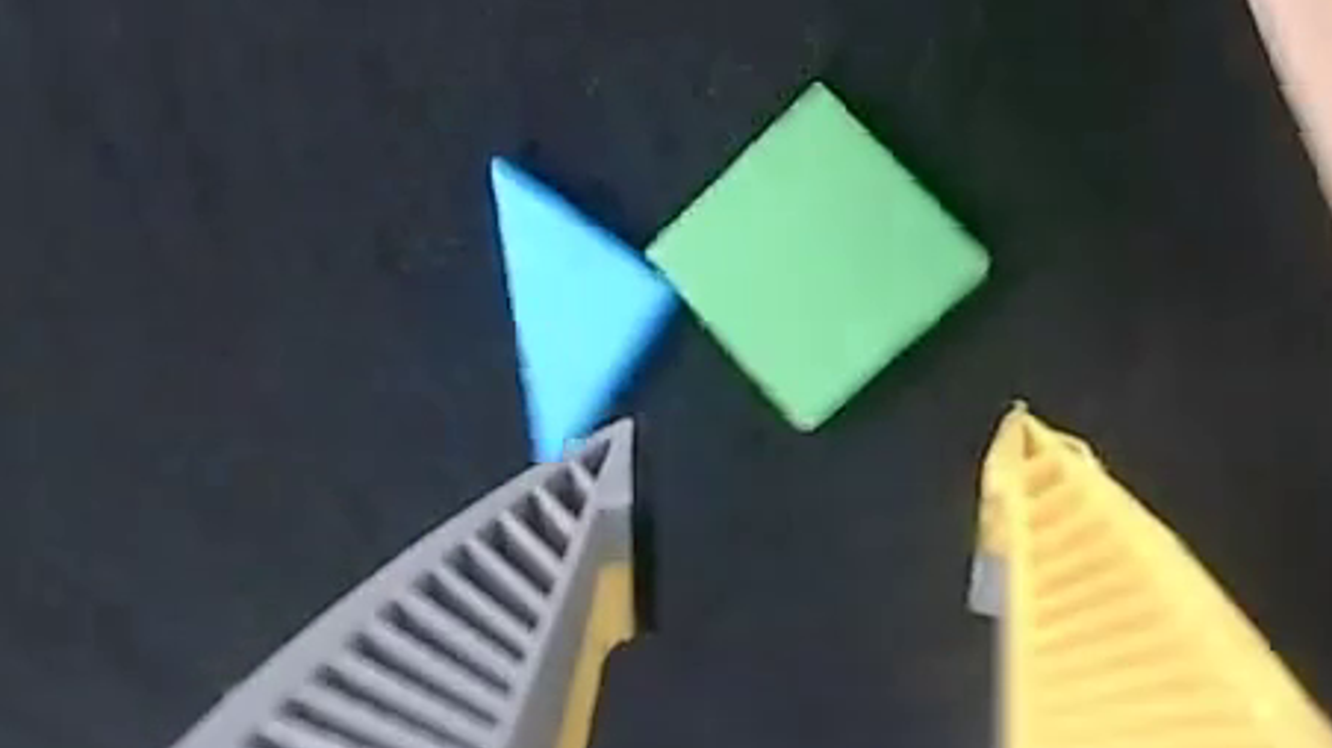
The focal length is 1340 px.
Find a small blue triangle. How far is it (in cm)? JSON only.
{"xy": [570, 307], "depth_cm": 19.6}
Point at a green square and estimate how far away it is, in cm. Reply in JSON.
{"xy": [817, 254], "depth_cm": 18.7}
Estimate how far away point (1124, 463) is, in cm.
18.8
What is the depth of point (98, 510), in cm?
22.5
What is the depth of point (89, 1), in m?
0.224
